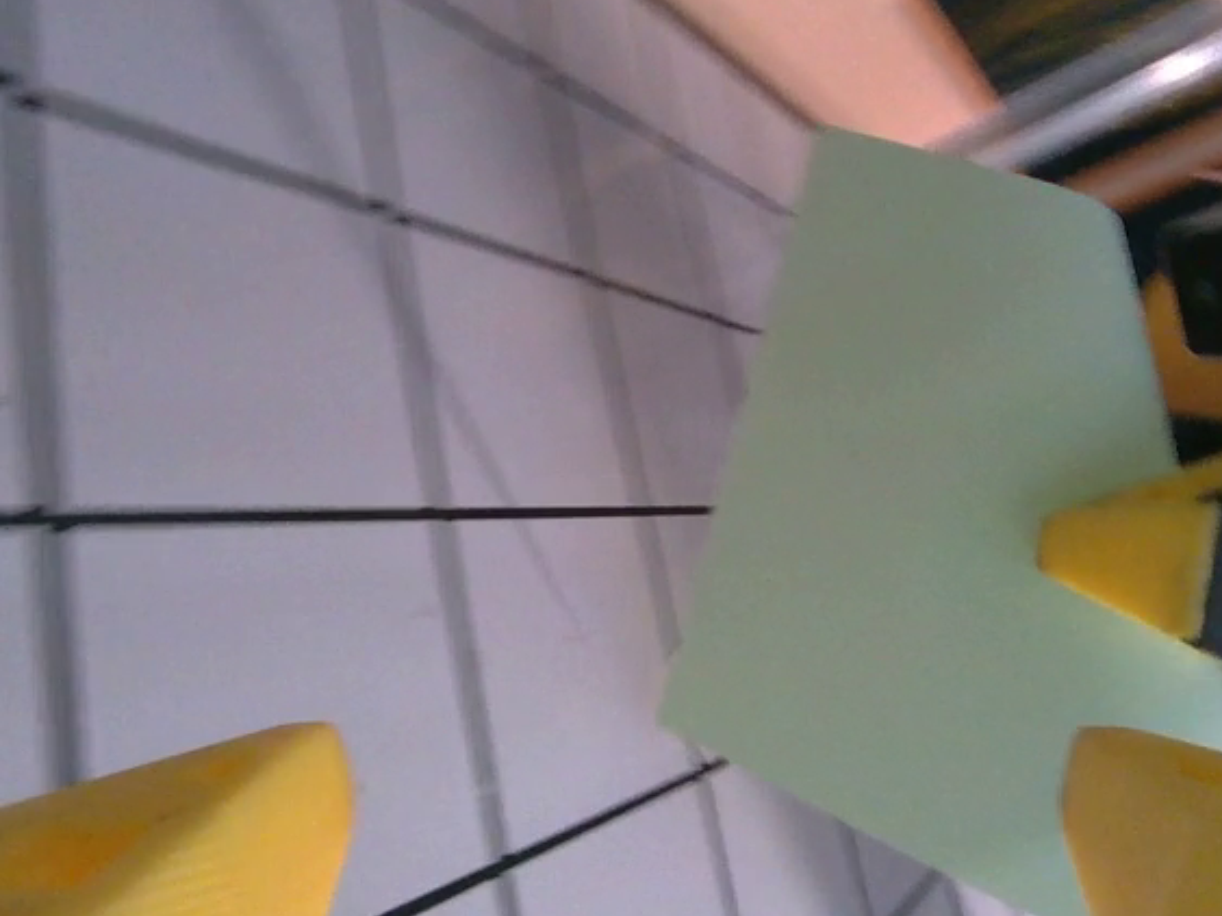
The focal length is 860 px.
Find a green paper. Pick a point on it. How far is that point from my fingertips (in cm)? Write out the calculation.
Where the fingertips would meet: at (703, 769), depth ≈ 9.4 cm
Green paper: at (880, 656), depth ≈ 22.5 cm
Forward = object depth − fingertip depth = 22.5 − 9.4 = 13.1 cm
Right of the fingertips ≈ 4.8 cm
Down from the fingertips ≈ 1.8 cm
Distance = √(forward² + right² + down²) = √(13.1² + 4.8² + 1.8²) = 14.1 cm
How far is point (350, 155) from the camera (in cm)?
26.9
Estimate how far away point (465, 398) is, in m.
0.278
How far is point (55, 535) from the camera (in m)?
0.172
